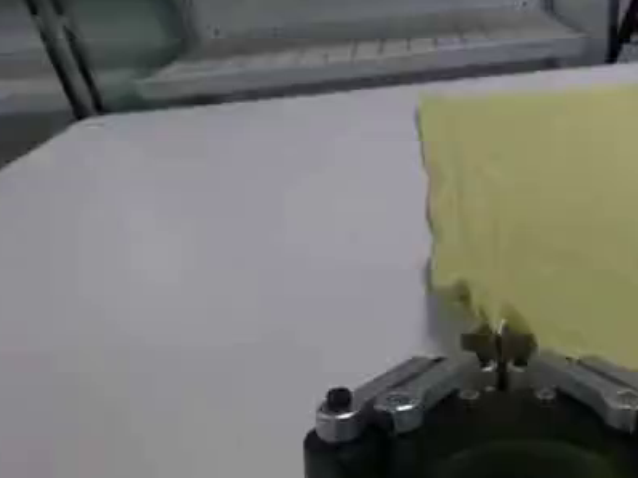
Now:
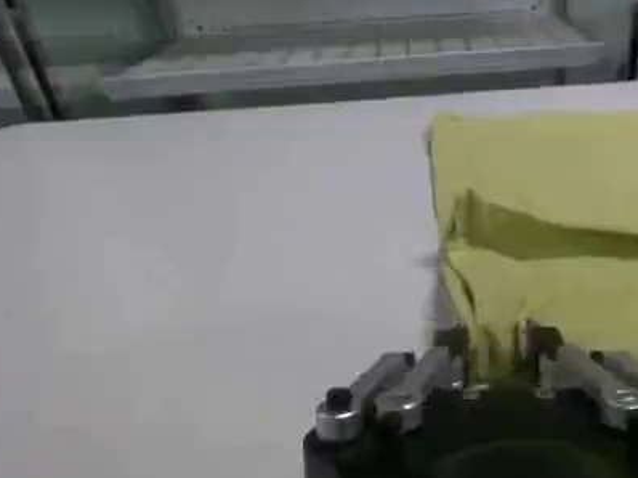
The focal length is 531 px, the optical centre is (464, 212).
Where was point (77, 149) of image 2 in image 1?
[146, 132]
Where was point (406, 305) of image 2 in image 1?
[418, 221]
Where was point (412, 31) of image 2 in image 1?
[412, 29]
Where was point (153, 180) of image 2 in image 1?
[213, 152]
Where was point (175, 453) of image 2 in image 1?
[273, 302]
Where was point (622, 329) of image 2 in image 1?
[568, 226]
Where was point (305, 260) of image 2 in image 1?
[342, 198]
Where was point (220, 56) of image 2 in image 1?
[239, 58]
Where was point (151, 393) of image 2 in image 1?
[249, 274]
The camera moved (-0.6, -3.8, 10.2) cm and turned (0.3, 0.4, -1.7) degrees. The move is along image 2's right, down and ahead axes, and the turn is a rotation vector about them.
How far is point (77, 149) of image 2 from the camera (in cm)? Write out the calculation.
Same point in image 1: (146, 132)
Lens distortion: small
With the camera's turn undone = (146, 132) rotated by (-0.3, -0.4, 1.7) degrees = (144, 125)
Shift in x = 144 - 77 = 67 px
Pixels from centre = 144 - 464 = -320 px
Depth = (focal length * move right - pixels from centre * move ahead) / shift = (531 * (-0.6) - (-320) * 10.2) / 67 = (-318.6 - (-3264)) / 67 = 2945.4 / 67 = 44.0 cm
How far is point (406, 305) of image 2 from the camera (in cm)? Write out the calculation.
Same point in image 1: (418, 221)
Lens distortion: small
With the camera's turn undone = (418, 221) rotated by (-0.3, -0.4, 1.7) degrees = (414, 222)
Shift in y = 222 - 305 = -83 px
Pixels from centre = 222 - 212 = 10 px
Depth = (focal length * move down - pixels from centre * move ahead) / shift = (531 * (-3.8) - 10 * 10.2) / (-83) = (-2017.8 - 102) / (-83) = -2119.8 / (-83) = 25.5 cm
